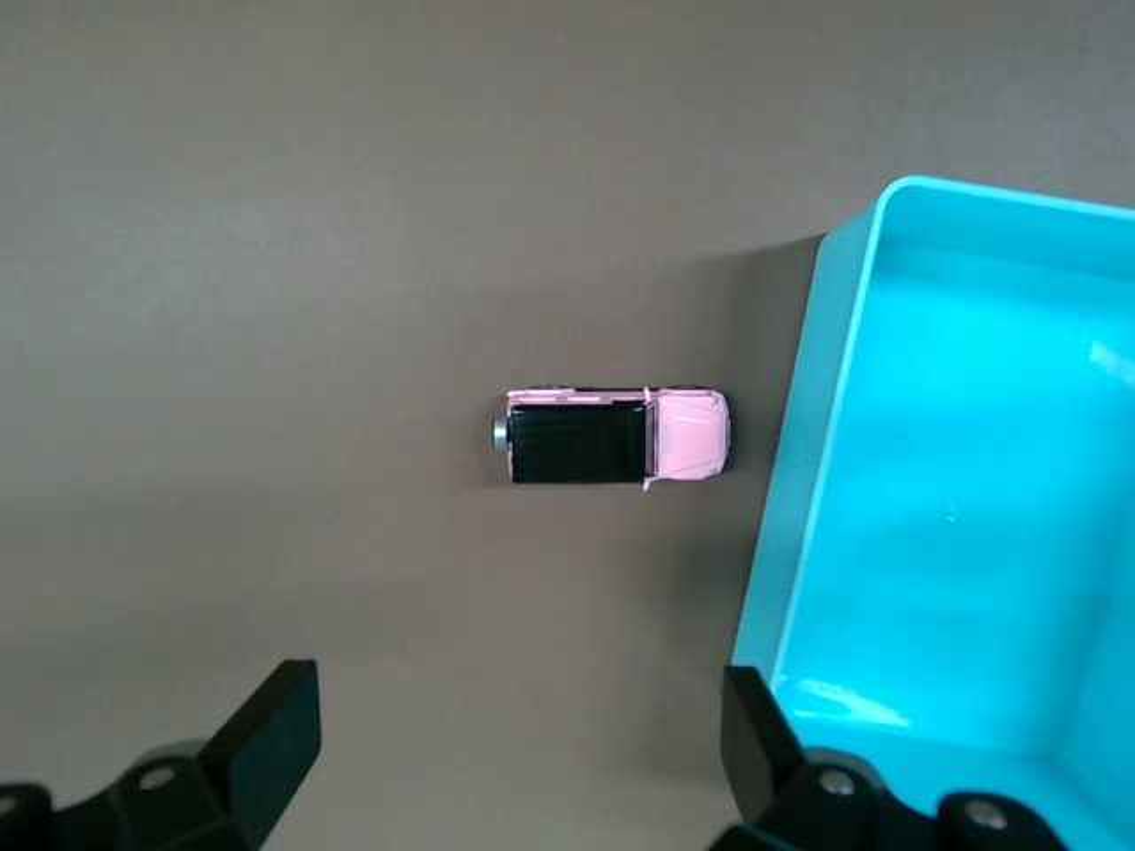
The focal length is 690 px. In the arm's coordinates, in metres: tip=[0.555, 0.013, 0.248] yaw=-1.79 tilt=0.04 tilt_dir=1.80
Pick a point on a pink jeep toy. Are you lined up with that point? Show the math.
Pink jeep toy: pixel (644, 435)
Spot straight below the gripper: (562, 486)
Offset right in the picture ≈ 0.044 m
Offset up in the picture ≈ 0.028 m
Picture right, in the arm's axes = (cos(yaw), sin(yaw)) = (cos(-1.79), sin(-1.79)) = (-0.217, -0.976)
Picture up, in the arm's axes = (-sin(yaw), cos(yaw)) = (0.976, -0.217)
Move = offset right × picture right + offset up × picture up = 0.044 × (-0.217, -0.976) + 0.028 × (0.976, -0.217) = (0.018, -0.049) m
Target = tip + move = (0.555, 0.013) + (0.018, -0.049) = (0.573, -0.036) m
Length of the move = √(0.018² + (-0.049)²) = 0.052 m
Lined up (within 0.02 m)? 0.052 ≥ 0.02, so no
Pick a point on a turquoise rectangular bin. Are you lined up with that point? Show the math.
Turquoise rectangular bin: pixel (940, 616)
Spot straight below the gripper: (562, 486)
Offset right in the picture ≈ 0.230 m
Offset up in the picture ≈ -0.092 m
Picture right, in the arm's axes = (cos(yaw), sin(yaw)) = (cos(-1.79), sin(-1.79)) = (-0.217, -0.976)
Picture up, in the arm's axes = (-sin(yaw), cos(yaw)) = (0.976, -0.217)
Move = offset right × picture right + offset up × picture up = 0.230 × (-0.217, -0.976) + (-0.092) × (0.976, -0.217) = (-0.140, -0.205) m
Target = tip + move = (0.555, 0.013) + (-0.140, -0.205) = (0.415, -0.192) m
Length of the move = √((-0.140)² + (-0.205)²) = 0.248 m
Lined up (within 0.02 m)? 0.248 ≥ 0.02, so no
